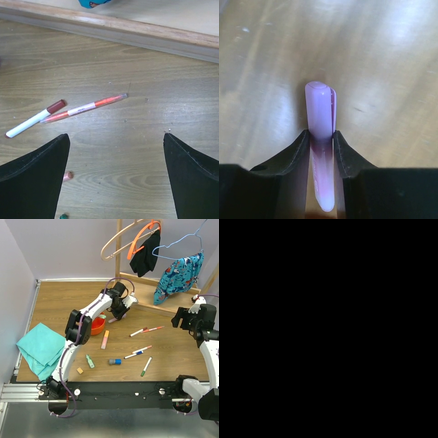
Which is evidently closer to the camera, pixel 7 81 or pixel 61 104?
pixel 61 104

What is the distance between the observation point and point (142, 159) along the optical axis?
310mm

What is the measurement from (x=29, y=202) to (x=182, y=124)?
0.259 m

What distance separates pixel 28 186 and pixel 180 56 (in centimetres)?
29.4

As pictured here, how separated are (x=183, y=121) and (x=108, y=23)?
0.185 metres

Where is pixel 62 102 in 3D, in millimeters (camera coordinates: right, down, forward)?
(-79, -13, 348)

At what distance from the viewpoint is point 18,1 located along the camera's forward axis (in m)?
0.336

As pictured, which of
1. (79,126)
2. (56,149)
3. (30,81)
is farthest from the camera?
(30,81)

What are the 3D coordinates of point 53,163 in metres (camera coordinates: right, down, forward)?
(-0.033, 0.031, 0.118)

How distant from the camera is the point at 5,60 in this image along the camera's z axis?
0.392 metres

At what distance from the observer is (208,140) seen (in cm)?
28.9

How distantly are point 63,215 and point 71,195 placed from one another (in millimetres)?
33

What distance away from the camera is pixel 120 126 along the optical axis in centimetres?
32.4

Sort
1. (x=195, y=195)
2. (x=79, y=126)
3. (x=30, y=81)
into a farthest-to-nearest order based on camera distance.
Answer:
(x=30, y=81) → (x=79, y=126) → (x=195, y=195)

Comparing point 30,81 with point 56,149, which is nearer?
point 56,149

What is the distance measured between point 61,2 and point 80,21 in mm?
101

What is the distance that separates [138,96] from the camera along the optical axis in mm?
323

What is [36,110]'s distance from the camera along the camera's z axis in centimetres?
36.4

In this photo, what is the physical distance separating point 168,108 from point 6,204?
27.2cm

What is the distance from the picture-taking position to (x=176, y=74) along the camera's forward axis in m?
0.312

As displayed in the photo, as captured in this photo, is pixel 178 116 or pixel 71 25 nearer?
pixel 178 116

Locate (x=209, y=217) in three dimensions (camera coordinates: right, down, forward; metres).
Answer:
(0.037, 0.040, 0.070)

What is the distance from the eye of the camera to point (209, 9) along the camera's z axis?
30.6 cm
